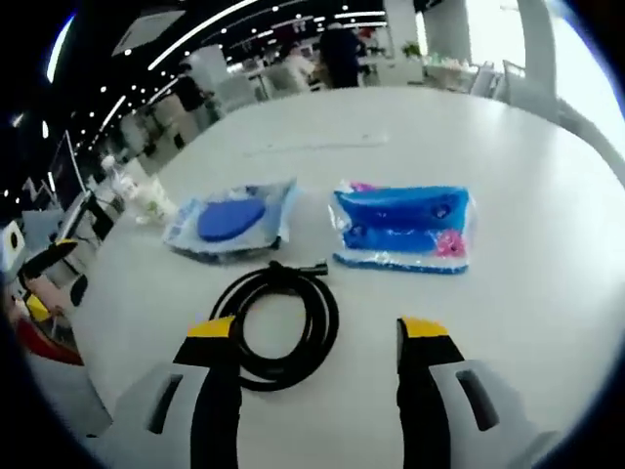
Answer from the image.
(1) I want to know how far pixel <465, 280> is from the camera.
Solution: 14.7 cm.
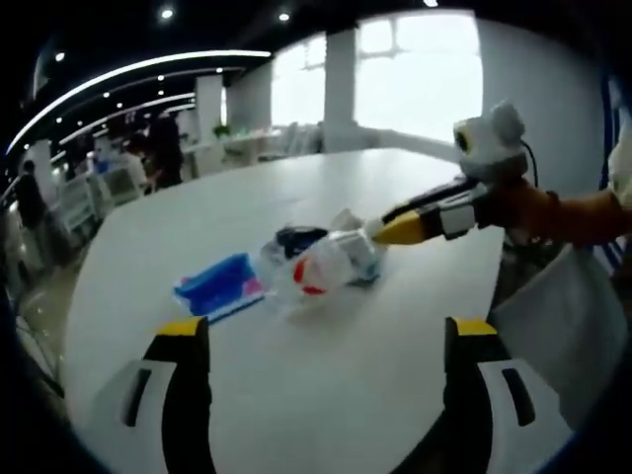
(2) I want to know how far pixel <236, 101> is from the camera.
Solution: 474.6 cm.
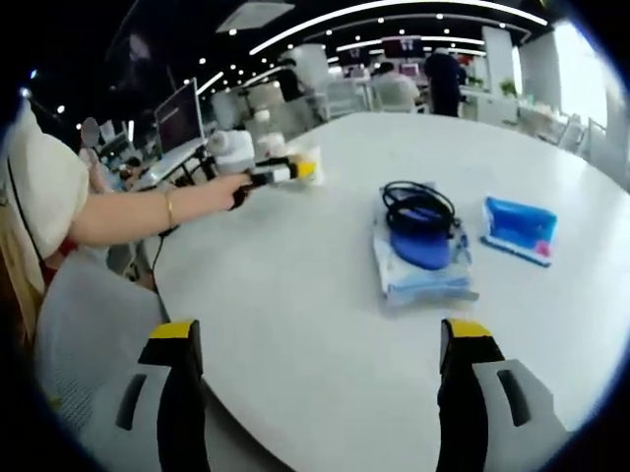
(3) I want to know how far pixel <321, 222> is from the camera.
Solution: 32.9 cm.
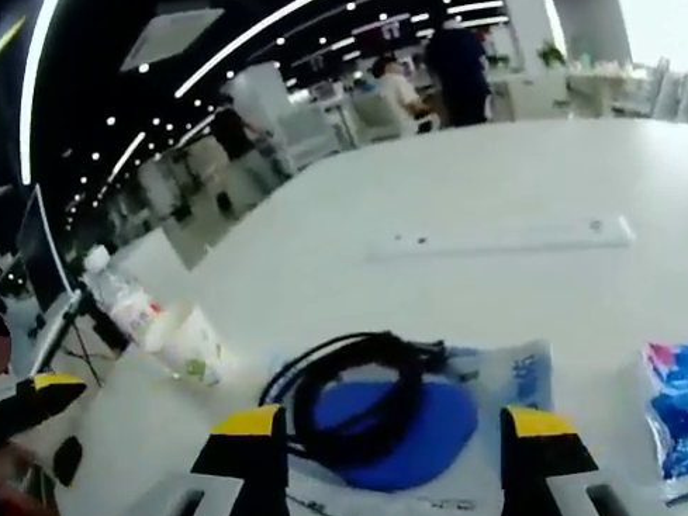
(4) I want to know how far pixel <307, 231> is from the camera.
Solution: 48.6 cm.
